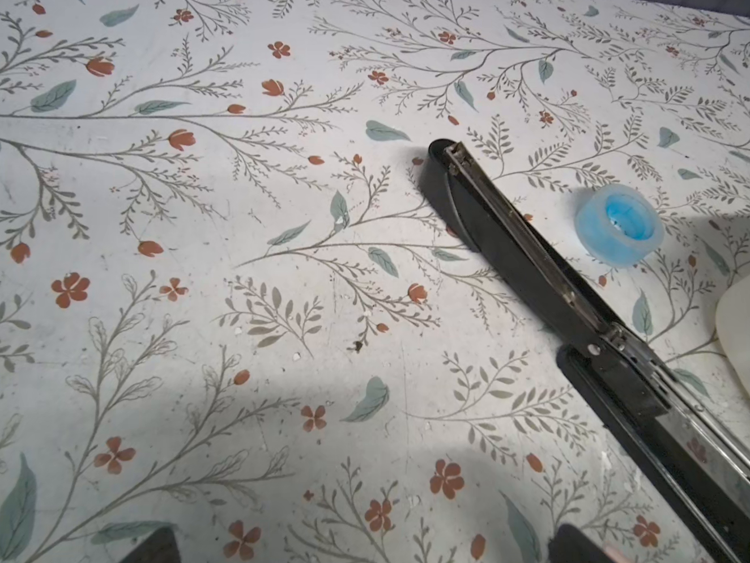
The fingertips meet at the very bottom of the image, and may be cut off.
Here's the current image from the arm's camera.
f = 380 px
After a 90mm push forward along its pointing axis, is the end effector still shy of the small blue roll? (Y/N)
Y
distance left right from fingers to the small blue roll, in mm?
Right 179mm
vertical offset, wrist-cam image, gripper line to the small blue roll
Answer in mm.
Up 30mm
